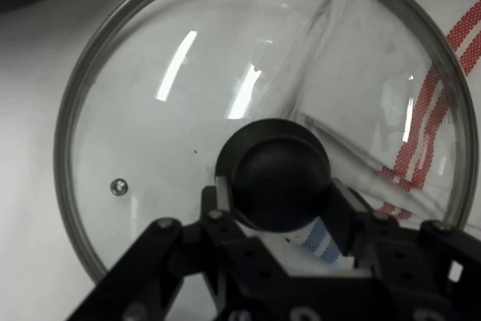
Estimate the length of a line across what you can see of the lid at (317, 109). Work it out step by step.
True size: about 24.6 cm
Endpoints: (55, 148), (467, 87)
Apparent size = sqrt((467 - 55)^2 + (148 - 87)^2) = 416 px
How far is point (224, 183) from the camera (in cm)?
15.6
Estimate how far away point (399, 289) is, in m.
0.082
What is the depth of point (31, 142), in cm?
21.3
